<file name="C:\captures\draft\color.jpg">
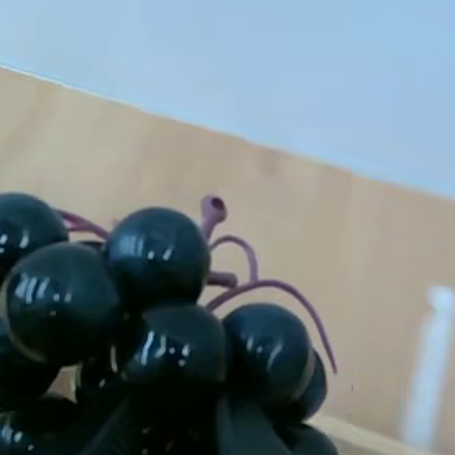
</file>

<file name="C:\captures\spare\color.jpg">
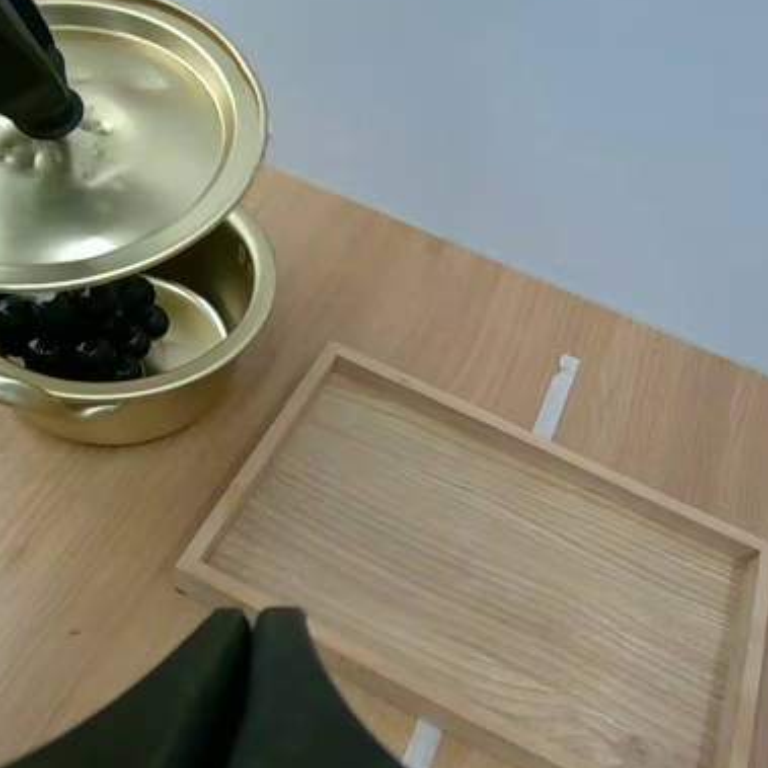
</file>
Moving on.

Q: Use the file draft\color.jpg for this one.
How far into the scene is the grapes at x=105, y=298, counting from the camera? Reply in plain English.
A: The grapes at x=105, y=298 sits 11.1 cm from the camera.
